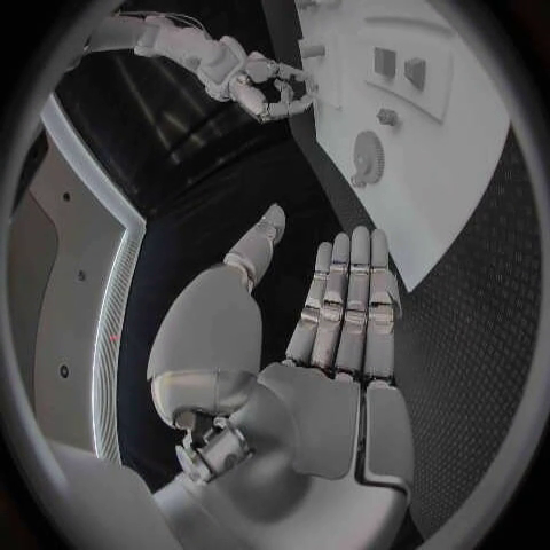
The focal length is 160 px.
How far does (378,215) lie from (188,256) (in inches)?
45.38

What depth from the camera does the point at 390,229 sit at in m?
0.188

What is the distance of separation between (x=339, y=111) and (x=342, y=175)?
4.72 inches

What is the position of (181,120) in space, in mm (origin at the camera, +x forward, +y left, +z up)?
(886, 788, 1021)

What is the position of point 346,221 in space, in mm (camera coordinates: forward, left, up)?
(369, -182, 111)

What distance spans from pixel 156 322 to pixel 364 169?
1.253m

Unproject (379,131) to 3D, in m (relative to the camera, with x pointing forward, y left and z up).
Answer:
(0.136, -0.130, 0.145)

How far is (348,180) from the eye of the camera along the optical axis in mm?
276

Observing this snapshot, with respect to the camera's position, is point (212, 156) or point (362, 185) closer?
point (362, 185)

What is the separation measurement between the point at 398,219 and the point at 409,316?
121 mm

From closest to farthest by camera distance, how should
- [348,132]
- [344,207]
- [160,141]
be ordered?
1. [348,132]
2. [344,207]
3. [160,141]

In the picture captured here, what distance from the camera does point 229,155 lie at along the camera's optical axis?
1228mm

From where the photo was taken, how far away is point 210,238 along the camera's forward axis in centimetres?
102.3

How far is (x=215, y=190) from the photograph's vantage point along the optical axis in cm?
121.6

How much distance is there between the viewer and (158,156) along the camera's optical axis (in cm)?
101.7

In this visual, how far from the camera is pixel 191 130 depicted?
0.968 m

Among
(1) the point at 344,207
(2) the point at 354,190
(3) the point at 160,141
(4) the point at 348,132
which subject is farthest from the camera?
(3) the point at 160,141

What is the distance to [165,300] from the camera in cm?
93.9

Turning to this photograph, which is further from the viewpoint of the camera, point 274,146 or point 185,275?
point 274,146

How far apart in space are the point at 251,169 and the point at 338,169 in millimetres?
1093

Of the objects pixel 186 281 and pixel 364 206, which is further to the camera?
pixel 186 281

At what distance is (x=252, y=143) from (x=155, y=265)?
4.042 ft

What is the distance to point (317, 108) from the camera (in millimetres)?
283
